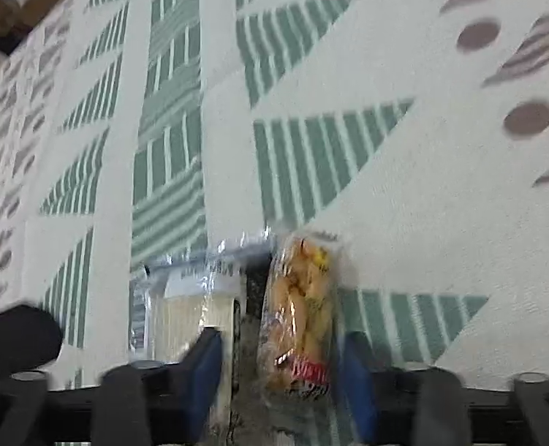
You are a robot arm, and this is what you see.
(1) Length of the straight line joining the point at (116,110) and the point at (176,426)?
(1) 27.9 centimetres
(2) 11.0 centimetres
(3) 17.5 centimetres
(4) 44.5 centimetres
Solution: (1)
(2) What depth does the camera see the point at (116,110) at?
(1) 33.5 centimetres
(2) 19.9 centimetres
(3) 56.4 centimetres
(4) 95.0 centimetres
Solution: (1)
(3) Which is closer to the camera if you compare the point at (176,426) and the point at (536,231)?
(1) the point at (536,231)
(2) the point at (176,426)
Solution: (2)
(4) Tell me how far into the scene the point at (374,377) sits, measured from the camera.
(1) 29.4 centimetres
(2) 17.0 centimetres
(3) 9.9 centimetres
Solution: (3)
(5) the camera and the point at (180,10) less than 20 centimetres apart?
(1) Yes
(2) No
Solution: (2)
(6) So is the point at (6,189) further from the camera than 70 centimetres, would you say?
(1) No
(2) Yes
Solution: (1)
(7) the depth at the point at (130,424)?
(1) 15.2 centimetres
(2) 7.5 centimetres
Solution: (2)
